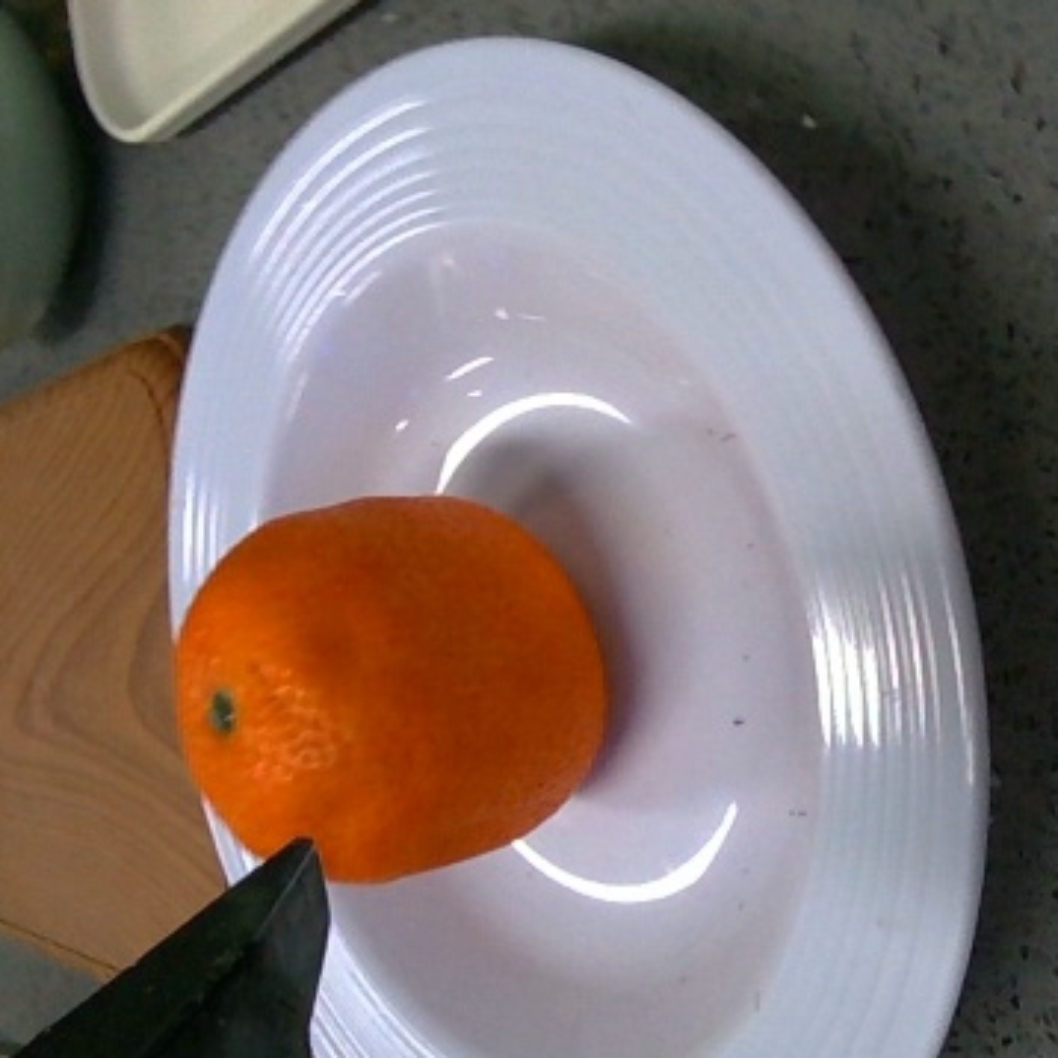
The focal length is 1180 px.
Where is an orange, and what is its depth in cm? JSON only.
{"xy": [388, 663], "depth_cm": 18.8}
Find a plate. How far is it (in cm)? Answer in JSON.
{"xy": [645, 1032], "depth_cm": 21.4}
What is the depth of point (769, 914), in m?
0.191
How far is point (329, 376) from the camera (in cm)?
25.3
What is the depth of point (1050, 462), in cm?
16.8
